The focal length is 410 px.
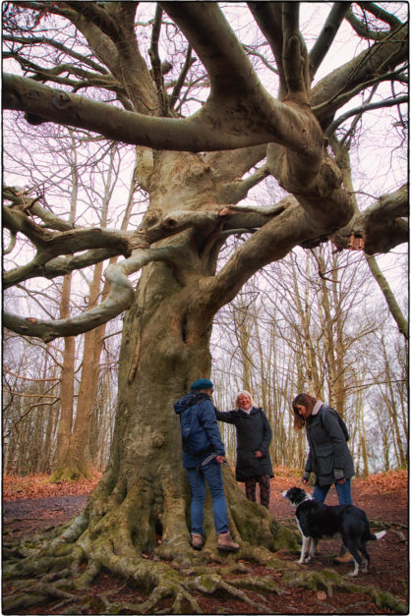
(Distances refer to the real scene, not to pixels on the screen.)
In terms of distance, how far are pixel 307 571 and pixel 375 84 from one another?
14.6 ft

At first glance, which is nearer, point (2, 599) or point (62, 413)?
point (2, 599)

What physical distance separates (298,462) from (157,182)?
13667mm

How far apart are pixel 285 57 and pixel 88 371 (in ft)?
37.1

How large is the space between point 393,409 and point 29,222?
66.8ft

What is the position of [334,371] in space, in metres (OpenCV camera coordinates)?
(3.57, 1.76, 11.33)

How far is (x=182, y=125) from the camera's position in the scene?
2.49 m

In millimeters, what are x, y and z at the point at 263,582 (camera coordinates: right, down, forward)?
(462, 2204, 3297)

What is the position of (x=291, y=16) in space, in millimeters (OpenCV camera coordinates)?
(538, -1826, 2566)

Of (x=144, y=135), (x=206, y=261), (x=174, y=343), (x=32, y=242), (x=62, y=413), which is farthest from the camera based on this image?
(x=62, y=413)

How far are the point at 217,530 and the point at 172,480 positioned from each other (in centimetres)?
75

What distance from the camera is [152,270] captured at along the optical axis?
5367 millimetres

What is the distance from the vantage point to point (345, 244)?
4895mm

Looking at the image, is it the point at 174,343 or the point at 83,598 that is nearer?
the point at 83,598

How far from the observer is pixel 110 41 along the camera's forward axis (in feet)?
21.3

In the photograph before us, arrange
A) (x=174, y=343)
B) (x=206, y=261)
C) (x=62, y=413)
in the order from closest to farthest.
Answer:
(x=174, y=343) < (x=206, y=261) < (x=62, y=413)

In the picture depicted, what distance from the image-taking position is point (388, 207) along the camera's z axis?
4.35 metres

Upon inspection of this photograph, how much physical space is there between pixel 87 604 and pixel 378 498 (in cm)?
719

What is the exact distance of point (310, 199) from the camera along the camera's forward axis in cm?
382

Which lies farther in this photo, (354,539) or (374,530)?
(374,530)

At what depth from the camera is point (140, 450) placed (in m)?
4.54

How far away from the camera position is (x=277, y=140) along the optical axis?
2.95 m

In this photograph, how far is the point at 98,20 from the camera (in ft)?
16.5
